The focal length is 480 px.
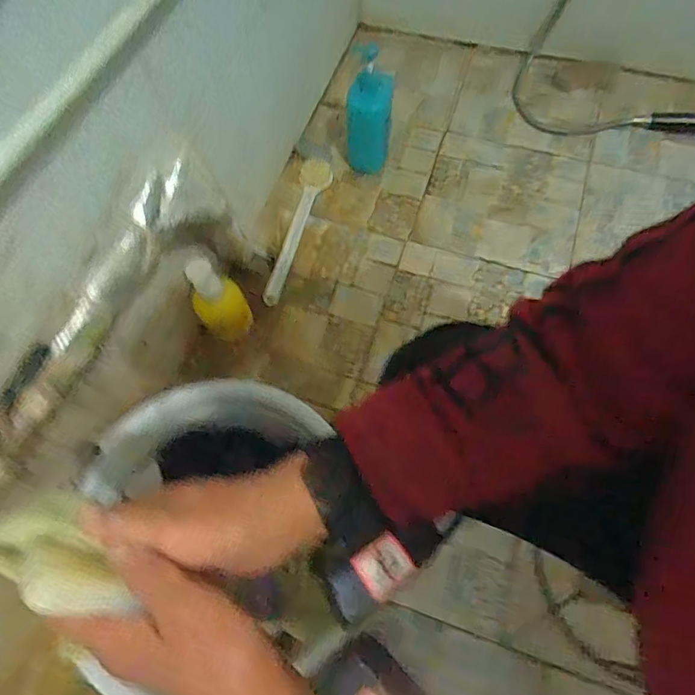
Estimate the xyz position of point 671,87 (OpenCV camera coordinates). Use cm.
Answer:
(79.6, -63.9, 117.0)

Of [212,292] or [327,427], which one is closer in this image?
[327,427]

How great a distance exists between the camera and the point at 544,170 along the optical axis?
3.467 ft

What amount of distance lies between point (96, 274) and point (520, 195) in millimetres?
859

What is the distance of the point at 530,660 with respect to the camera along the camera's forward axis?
2.132 ft

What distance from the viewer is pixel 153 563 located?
241mm

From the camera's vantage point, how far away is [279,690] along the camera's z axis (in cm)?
23.1

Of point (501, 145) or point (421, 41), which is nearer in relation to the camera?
point (501, 145)

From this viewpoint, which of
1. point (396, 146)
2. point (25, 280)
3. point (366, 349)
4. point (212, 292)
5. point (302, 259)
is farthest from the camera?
point (396, 146)

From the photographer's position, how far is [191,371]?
850mm

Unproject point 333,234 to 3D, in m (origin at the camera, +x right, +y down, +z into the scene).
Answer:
(-0.027, -0.227, 0.958)

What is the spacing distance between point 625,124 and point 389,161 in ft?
1.870

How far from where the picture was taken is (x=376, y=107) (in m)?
0.943

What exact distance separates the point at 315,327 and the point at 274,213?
0.289 metres

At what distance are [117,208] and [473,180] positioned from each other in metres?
0.728

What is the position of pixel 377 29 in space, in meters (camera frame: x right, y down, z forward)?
(0.080, -0.853, 1.280)

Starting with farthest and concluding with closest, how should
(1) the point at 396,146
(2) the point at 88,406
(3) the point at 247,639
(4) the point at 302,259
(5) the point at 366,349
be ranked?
(1) the point at 396,146 → (4) the point at 302,259 → (5) the point at 366,349 → (2) the point at 88,406 → (3) the point at 247,639

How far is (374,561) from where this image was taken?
0.257 meters

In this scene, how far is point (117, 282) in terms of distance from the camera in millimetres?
512

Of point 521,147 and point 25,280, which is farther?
point 521,147

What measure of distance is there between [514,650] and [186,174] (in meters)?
0.743

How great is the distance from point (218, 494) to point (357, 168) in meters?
0.983

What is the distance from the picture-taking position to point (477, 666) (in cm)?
65.0
